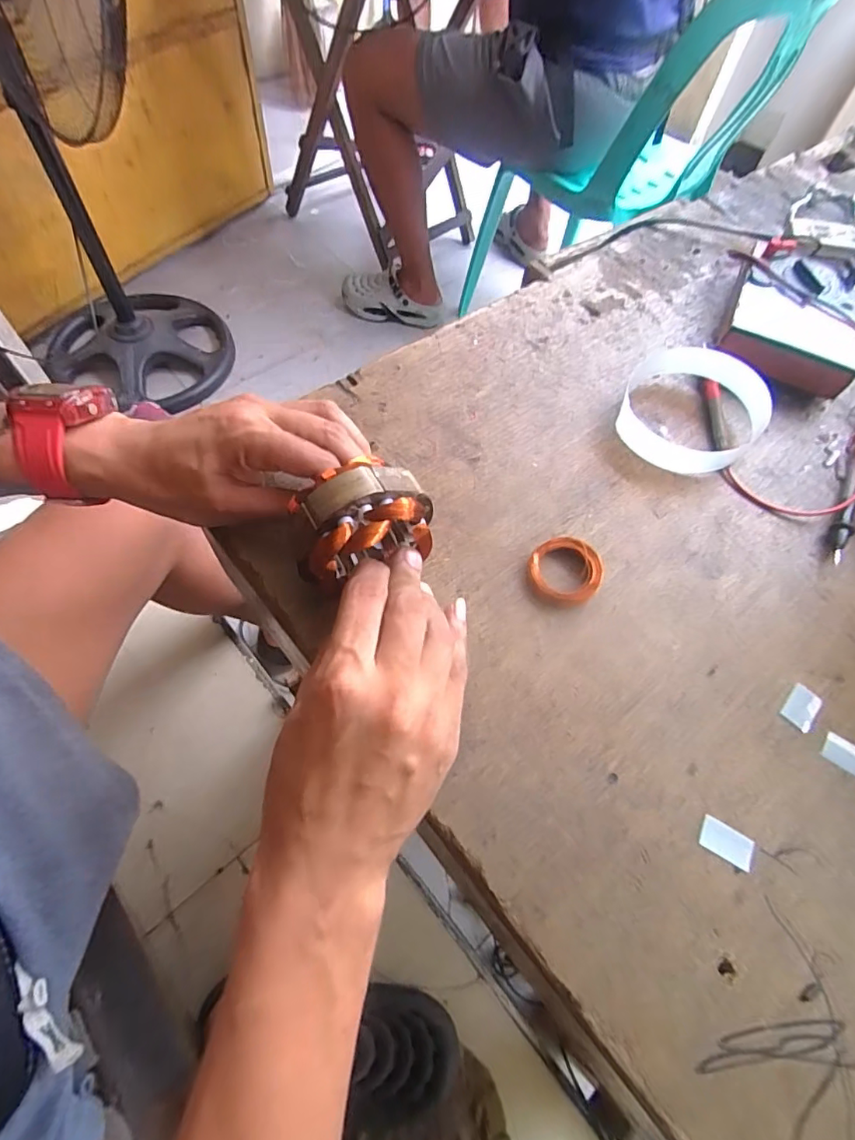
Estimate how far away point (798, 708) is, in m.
0.287
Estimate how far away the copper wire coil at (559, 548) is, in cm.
31.7
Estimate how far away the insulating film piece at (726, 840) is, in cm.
25.4
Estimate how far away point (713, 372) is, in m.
0.355
